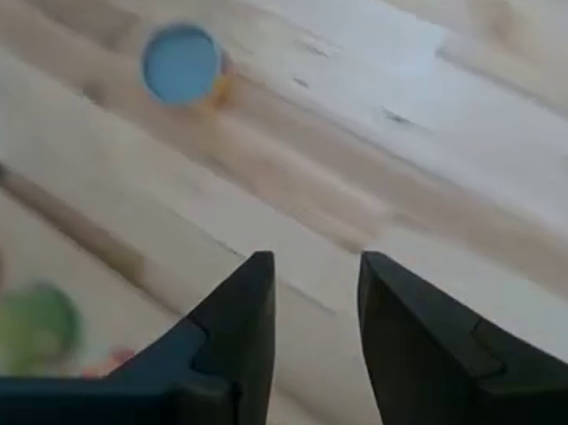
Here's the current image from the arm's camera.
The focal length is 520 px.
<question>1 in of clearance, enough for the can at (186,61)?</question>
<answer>no</answer>
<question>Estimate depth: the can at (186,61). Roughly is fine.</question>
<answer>Somewhere near 40 cm.</answer>
